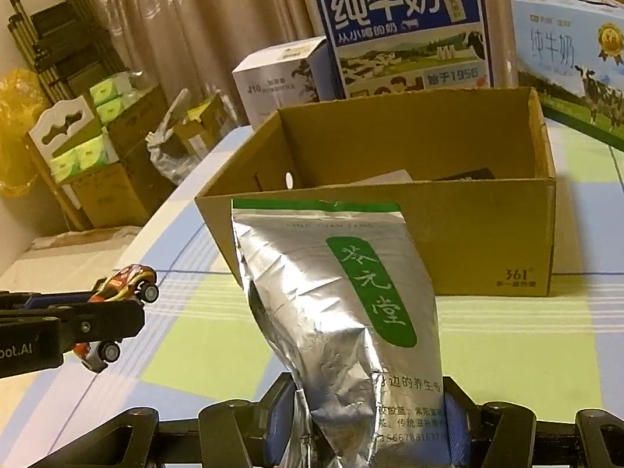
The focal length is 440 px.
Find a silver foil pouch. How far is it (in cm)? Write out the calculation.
Location: (336, 281)
Edge pixels: (286, 365), (438, 339)
Size in pixels = sqrt((438 - 286)**2 + (365 - 339)**2) = 154 px
Physical size ~ 4.7 cm
Depth = focal length * physical size / size in pixels = 440 * 4.7 / 154 = 13.4 cm
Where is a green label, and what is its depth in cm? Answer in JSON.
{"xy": [355, 254], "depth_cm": 14.5}
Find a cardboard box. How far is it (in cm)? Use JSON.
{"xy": [484, 231], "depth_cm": 35.1}
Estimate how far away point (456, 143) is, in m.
0.52
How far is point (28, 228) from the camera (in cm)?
143.7
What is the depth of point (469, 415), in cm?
10.0
